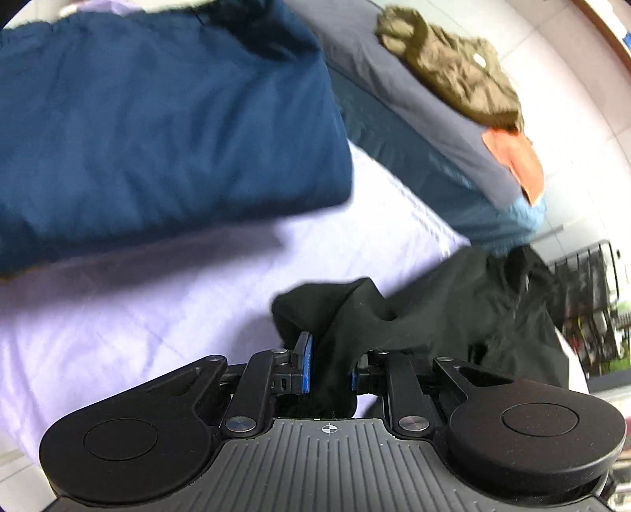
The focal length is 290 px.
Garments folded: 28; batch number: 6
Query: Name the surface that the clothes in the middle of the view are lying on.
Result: A pale lavender sheet
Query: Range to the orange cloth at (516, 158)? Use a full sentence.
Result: From the viewpoint of this photo, the orange cloth at (516, 158) is 29.0 in away.
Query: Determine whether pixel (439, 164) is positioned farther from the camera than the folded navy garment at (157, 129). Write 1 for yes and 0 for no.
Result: 1
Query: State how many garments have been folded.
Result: 28 garments have been folded.
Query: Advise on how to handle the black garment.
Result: Grip a fold of the fabric firmly and lift it slowly so that it doesn't snag or drag other items along.
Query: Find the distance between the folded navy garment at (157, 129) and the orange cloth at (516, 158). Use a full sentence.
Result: Going straight from the folded navy garment at (157, 129) to the orange cloth at (516, 158) covers 37.4 in.
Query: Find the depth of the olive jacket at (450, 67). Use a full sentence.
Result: From where the picture was taken, the olive jacket at (450, 67) is about 29.3 in away.
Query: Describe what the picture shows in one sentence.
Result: A black two-fingered gripper holds part of a black garment over a pale lavender sheet, with a folded navy item on the left and a stack of other fabrics at the top right.
